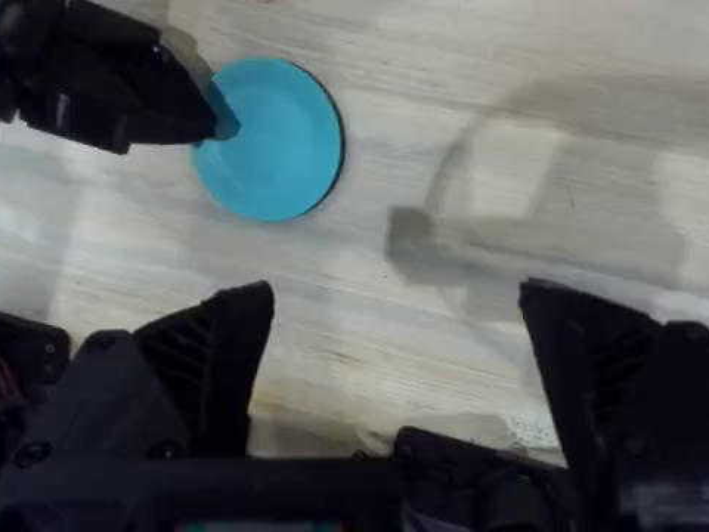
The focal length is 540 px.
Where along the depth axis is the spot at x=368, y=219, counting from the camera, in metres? 0.395 metres
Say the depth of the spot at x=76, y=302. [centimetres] 48.0 centimetres
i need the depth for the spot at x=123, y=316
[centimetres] 47.2 centimetres
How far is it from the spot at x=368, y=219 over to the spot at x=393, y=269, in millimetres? 41 millimetres
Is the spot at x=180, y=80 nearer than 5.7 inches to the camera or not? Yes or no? no
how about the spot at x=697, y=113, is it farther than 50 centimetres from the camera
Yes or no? no
